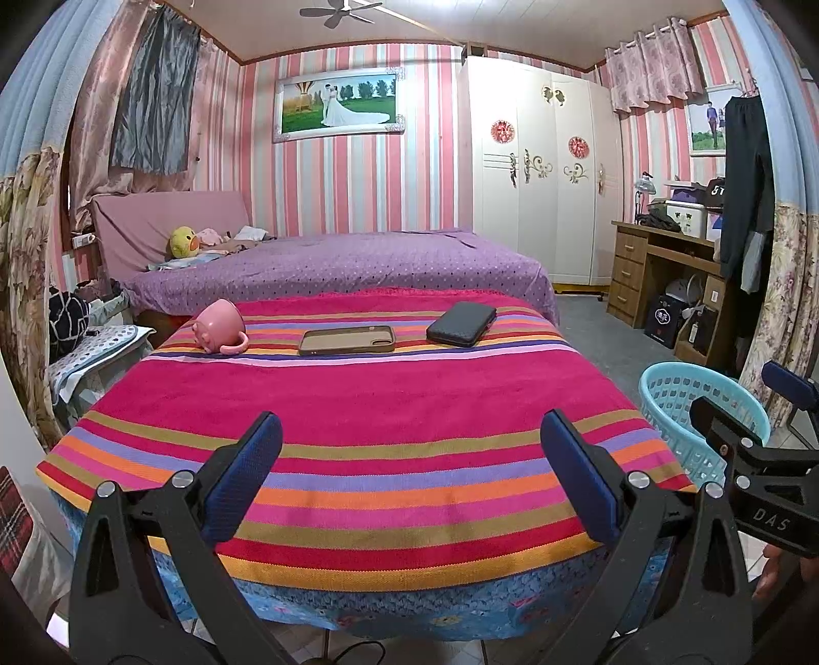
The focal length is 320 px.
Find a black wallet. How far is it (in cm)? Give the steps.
Position in the image: (460, 325)
Edges: (436, 319), (488, 328)
Size in the image = sqrt((488 - 436)^2 + (328 - 319)^2) = 53 px
Physical size: about 8.7 cm
Depth = focal length * physical size / size in the image = 320 * 8.7 / 53 = 52.5 cm
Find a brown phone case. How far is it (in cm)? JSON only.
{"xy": [348, 339], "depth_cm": 49.7}
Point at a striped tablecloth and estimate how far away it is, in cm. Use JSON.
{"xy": [409, 388], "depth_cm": 36.4}
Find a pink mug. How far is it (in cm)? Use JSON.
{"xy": [218, 325], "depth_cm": 42.9}
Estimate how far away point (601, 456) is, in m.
0.077
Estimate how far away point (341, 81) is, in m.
2.418
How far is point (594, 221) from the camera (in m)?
2.451
